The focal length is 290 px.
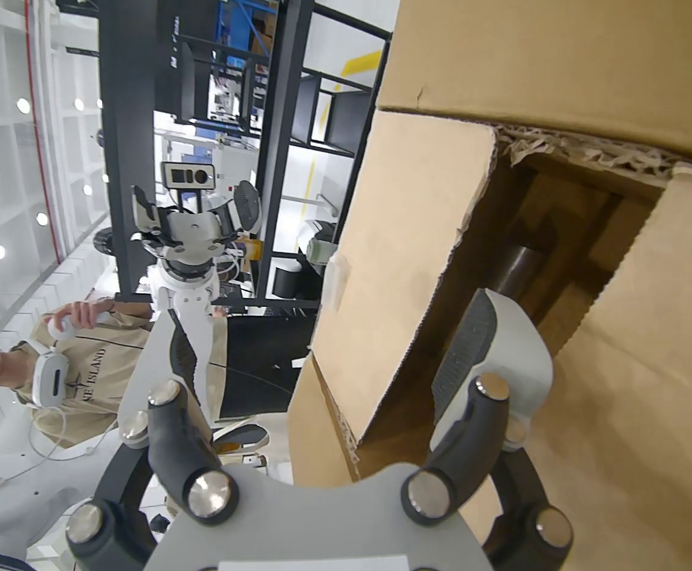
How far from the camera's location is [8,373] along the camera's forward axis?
746mm

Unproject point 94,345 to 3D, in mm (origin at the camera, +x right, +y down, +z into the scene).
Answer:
(-747, 185, 817)

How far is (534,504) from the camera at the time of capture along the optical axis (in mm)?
69

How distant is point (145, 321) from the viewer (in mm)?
901

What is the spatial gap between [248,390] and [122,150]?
752 millimetres

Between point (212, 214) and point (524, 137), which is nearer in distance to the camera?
point (524, 137)

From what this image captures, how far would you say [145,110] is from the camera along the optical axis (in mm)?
656

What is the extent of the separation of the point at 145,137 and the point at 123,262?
0.32m

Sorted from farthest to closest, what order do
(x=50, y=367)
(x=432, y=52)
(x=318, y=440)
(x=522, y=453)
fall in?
(x=50, y=367)
(x=318, y=440)
(x=432, y=52)
(x=522, y=453)

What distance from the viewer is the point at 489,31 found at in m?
0.11

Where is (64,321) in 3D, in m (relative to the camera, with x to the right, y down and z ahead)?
(-0.794, 0.106, 0.763)

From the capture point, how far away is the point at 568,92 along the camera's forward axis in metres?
0.09

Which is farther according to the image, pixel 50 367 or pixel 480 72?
pixel 50 367

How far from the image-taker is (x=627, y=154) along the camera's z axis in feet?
0.27

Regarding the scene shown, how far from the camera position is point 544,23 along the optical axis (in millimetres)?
93

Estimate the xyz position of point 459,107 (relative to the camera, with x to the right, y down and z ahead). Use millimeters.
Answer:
(52, -81, 133)

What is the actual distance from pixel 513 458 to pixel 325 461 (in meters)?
0.20

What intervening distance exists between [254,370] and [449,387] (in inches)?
38.66

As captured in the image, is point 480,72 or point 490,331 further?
point 480,72

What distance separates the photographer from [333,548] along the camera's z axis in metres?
0.05

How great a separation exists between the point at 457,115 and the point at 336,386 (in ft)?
0.70

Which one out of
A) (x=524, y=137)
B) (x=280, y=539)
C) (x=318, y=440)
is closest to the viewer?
(x=280, y=539)
